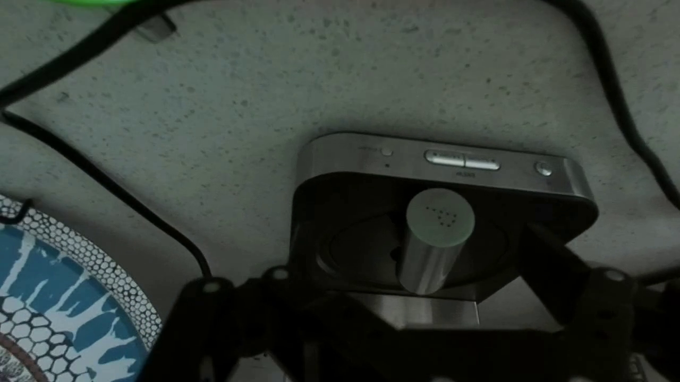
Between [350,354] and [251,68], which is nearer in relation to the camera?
[350,354]

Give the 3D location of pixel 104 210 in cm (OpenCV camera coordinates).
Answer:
(-18.1, 1.4, 29.8)

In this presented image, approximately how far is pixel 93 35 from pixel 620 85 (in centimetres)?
22.6

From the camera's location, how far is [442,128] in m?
0.21

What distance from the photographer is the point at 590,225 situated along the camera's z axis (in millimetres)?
221

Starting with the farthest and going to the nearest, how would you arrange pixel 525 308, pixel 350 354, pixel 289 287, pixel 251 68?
pixel 525 308
pixel 251 68
pixel 289 287
pixel 350 354

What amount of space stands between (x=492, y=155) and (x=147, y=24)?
0.17 metres

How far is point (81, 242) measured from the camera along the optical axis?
29.7 centimetres

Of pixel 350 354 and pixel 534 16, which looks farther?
pixel 534 16

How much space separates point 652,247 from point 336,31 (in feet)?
1.07

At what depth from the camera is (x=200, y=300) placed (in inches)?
4.00

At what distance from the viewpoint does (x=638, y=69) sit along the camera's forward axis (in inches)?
6.91

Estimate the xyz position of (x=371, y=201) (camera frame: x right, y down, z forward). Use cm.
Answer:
(1.5, 0.5, 20.9)

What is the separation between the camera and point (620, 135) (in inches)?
8.37

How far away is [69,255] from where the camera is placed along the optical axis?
0.980 ft

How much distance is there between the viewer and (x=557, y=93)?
18.9 cm

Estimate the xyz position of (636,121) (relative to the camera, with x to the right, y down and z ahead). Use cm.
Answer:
(15.3, -3.7, 20.3)

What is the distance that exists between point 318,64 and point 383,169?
5.8 cm

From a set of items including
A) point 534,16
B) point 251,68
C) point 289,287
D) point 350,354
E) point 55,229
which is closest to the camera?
point 350,354

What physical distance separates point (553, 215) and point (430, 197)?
0.08 meters

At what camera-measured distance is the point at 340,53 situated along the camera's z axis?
174mm

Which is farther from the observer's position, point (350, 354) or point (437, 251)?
point (437, 251)
